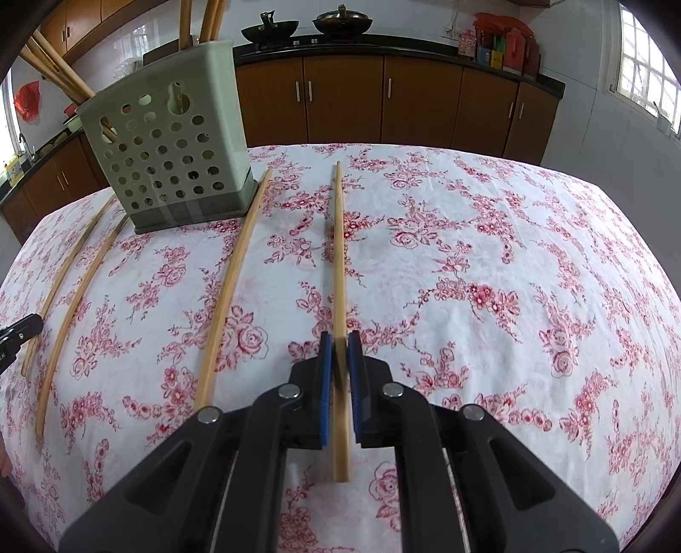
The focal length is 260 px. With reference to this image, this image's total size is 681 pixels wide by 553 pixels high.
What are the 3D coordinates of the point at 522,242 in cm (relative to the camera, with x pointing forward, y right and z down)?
(18.3, 15.8, -3.0)

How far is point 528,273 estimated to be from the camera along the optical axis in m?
0.161

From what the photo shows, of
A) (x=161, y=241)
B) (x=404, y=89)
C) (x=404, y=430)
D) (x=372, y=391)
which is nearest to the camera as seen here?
(x=404, y=430)

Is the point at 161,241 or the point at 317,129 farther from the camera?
the point at 317,129

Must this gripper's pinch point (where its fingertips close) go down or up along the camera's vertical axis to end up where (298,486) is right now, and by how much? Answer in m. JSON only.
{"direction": "down", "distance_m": 0.053}

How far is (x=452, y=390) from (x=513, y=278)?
0.099m

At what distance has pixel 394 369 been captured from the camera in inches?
4.78

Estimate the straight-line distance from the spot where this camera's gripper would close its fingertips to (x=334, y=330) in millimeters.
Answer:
11

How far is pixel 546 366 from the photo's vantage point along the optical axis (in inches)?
4.45

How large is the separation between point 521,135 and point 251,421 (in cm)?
180.4

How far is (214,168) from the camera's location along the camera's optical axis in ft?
0.553

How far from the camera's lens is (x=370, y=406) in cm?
7.3

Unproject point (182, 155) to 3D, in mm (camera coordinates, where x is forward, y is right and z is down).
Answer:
(152, -115, -89)

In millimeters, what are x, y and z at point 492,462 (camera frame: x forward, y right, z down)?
(44, 38, 45)

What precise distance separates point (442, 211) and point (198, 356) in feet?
0.687

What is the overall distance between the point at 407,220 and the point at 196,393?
7.24 inches

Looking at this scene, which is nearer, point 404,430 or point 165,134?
point 404,430

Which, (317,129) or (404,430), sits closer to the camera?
(404,430)

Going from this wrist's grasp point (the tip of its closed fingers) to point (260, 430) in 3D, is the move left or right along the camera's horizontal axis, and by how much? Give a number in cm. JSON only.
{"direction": "left", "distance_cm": 2.2}

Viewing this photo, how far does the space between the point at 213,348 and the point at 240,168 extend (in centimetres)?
13.8

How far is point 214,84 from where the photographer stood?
117 millimetres

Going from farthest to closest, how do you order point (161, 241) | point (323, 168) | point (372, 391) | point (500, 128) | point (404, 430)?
point (500, 128)
point (323, 168)
point (161, 241)
point (372, 391)
point (404, 430)

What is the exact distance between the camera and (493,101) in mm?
1001

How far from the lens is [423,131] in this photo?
46.79 inches

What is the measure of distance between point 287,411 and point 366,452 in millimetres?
53

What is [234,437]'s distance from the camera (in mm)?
62

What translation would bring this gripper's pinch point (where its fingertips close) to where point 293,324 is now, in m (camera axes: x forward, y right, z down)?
(0.010, -0.026, -0.011)
